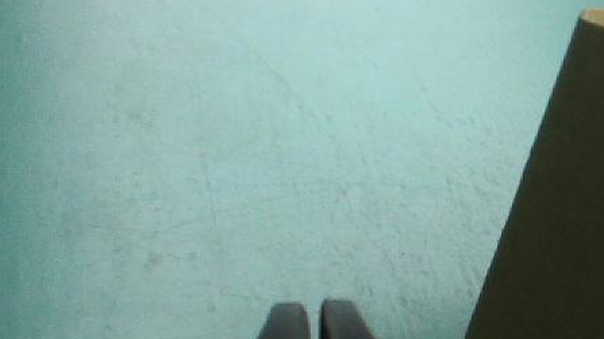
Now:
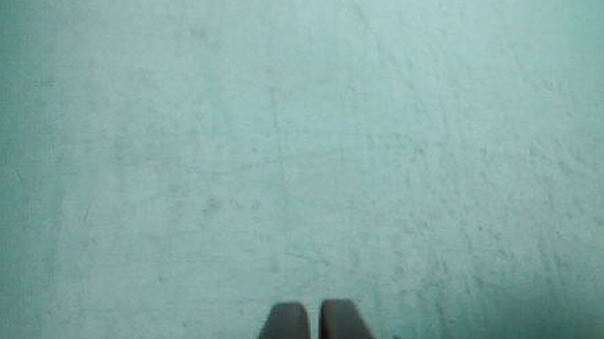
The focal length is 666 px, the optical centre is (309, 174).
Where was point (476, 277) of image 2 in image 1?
[400, 296]
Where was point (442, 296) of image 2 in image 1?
[368, 317]
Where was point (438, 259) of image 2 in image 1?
[363, 285]
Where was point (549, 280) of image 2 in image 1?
[469, 292]
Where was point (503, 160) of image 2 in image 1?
[421, 191]
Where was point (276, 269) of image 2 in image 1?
[213, 308]
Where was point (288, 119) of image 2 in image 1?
[219, 178]
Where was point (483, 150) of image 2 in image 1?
[401, 185]
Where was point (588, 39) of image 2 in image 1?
[497, 76]
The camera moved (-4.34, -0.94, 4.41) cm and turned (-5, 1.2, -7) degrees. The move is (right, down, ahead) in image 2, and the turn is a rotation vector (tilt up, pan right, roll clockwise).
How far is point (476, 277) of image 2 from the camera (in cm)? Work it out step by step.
Same point in image 1: (400, 296)
Lens distortion: small
Without the rotation = (400, 296) rotated by (5, -1.2, 7) degrees = (373, 246)
Shift in x = 373 - 476 = -103 px
Pixels from centre = 373 - 309 = 64 px
Depth = (focal length · move right - pixels from centre · move ahead) / shift = (666 · (-4.34) - 64 · 4.41) / (-103) = (-2890.44 - 282.24) / (-103) = -3172.68 / (-103) = 30.8 cm
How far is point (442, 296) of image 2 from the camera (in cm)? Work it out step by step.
Same point in image 1: (368, 317)
Lens distortion: small
Without the rotation = (368, 317) rotated by (5, -1.2, 7) degrees = (339, 262)
Shift in x = 339 - 442 = -103 px
Pixels from centre = 339 - 309 = 30 px
Depth = (focal length · move right - pixels from centre · move ahead) / shift = (666 · (-4.34) - 30 · 4.41) / (-103) = (-2890.44 - 132.3) / (-103) = -3022.74 / (-103) = 29.3 cm
